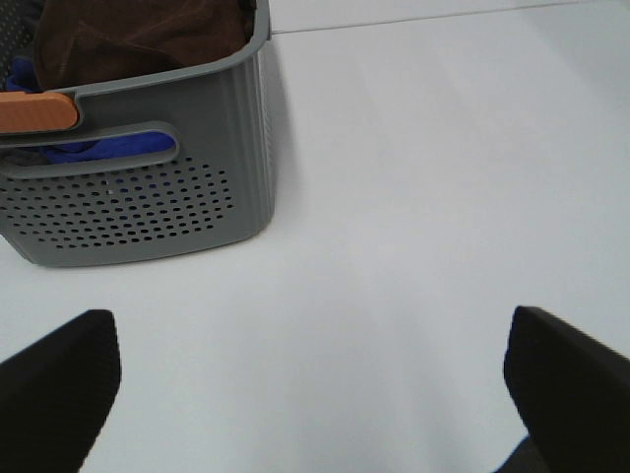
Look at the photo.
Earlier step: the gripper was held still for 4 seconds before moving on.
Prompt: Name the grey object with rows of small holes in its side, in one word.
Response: Basket

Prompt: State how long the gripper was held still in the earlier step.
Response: The gripper was held still for 4 seconds.

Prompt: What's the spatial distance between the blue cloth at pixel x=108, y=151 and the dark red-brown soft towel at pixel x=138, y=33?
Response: 217mm

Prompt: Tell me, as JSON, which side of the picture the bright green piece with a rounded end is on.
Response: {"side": "left", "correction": "The piece with a rounded end is orange, not bright green."}

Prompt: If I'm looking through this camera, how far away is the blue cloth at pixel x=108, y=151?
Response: 339mm

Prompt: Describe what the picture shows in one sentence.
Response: A grey perforated basket holding dark brown and blue cloth sits on a white surface, with two black gripper fingers at the lower edges of the view.

